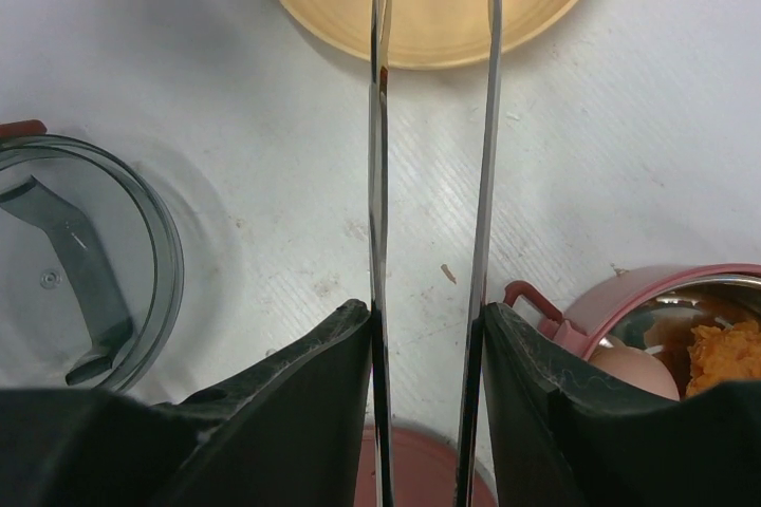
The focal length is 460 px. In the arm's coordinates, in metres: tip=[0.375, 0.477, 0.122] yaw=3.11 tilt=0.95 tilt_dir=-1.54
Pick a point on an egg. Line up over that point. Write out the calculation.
Egg: pixel (623, 361)
Where the gripper would land: (442, 300)
Error right in the picture ~ 0.085 m
Error up in the picture ~ -0.026 m
Picture right, in the arm's axes = (cos(yaw), sin(yaw)) = (cos(3.11), sin(3.11)) = (-1.000, 0.032)
Picture up, in the arm's axes = (-sin(yaw), cos(yaw)) = (-0.032, -1.000)
Move = error right * picture right + error up * picture up = 0.085 * (-1.000, 0.032) + (-0.026) * (-0.032, -1.000) = (-0.084, 0.029) m
Goal = tip + move = (0.375, 0.477) + (-0.084, 0.029) = (0.291, 0.506) m
Length of the move = sqrt((-0.084)**2 + 0.029**2) = 0.089 m
Already lined up (within 0.02 m)? 0.089 >= 0.02, so no
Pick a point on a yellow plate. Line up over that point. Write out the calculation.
Yellow plate: pixel (439, 26)
Where the gripper would land: (442, 300)
Error right in the picture ~ -0.002 m
Error up in the picture ~ 0.151 m
Picture right, in the arm's axes = (cos(yaw), sin(yaw)) = (cos(3.11), sin(3.11)) = (-1.000, 0.032)
Picture up, in the arm's axes = (-sin(yaw), cos(yaw)) = (-0.032, -1.000)
Move = error right * picture right + error up * picture up = -0.002 * (-1.000, 0.032) + 0.151 * (-0.032, -1.000) = (-0.003, -0.151) m
Goal = tip + move = (0.375, 0.477) + (-0.003, -0.151) = (0.372, 0.326) m
Length of the move = sqrt((-0.003)**2 + (-0.151)**2) = 0.151 m
Already lined up (within 0.02 m)? 0.151 >= 0.02, so no
